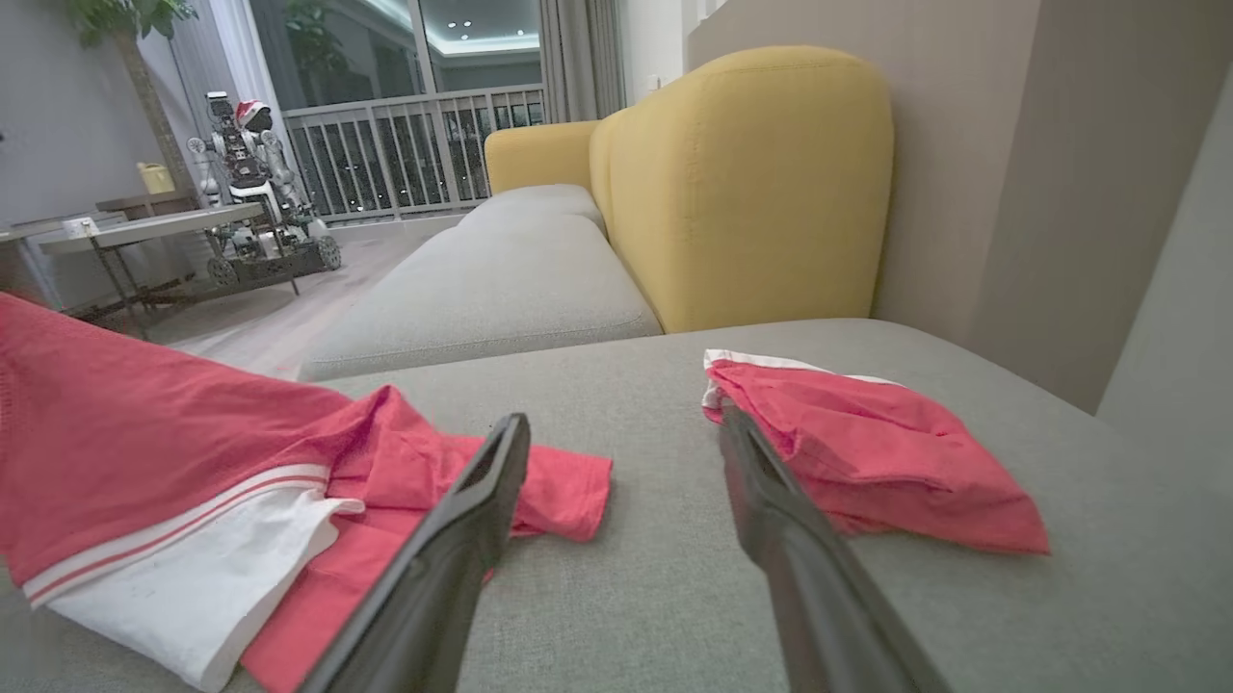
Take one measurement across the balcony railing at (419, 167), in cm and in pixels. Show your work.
Actual size ≈ 83.0 cm
Edge pixels: (413, 97), (424, 211)
Size in the image = √((424 - 413)² + (211 - 97)²) = 115 px
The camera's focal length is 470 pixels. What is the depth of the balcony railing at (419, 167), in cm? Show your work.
Depth = focal length · actual size / size in the image = 470 · 83.0 / 115 = 339.2 cm
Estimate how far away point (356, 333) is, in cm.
71.3
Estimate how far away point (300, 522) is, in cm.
27.2
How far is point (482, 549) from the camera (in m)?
0.08
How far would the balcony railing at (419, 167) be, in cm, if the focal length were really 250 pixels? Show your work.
Depth = focal length · actual size / size in the image = 250 · 83.0 / 115 = 180.4 cm
